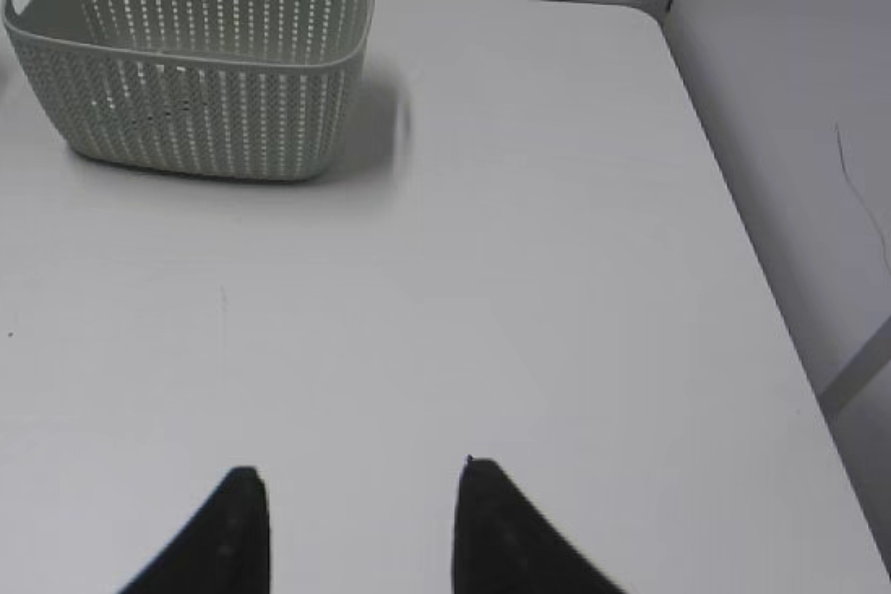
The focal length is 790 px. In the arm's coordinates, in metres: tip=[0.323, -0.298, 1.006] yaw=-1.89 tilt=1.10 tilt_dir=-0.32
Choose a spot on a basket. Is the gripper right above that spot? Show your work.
Basket: pixel (203, 88)
Going straight down, the gripper lands: below the image
Offset right in the image ≈ -0.082 m
Offset up in the image ≈ 0.337 m
Image right, in the arm's axes = (cos(yaw), sin(yaw)) = (cos(-1.89), sin(-1.89)) = (-0.314, -0.949)
Image up, in the arm's axes = (-sin(yaw), cos(yaw)) = (0.949, -0.314)
Move = offset right · image right + offset up · image up = -0.082 · (-0.314, -0.949) + 0.337 · (0.949, -0.314) = (0.346, -0.028) m
Goal = tip + move = (0.323, -0.298) + (0.346, -0.028) = (0.669, -0.326) m
Distance to move = √(0.346² + (-0.028)²) = 0.347 m
Lined up (within 0.02 m)? 0.347 ≥ 0.02, so no
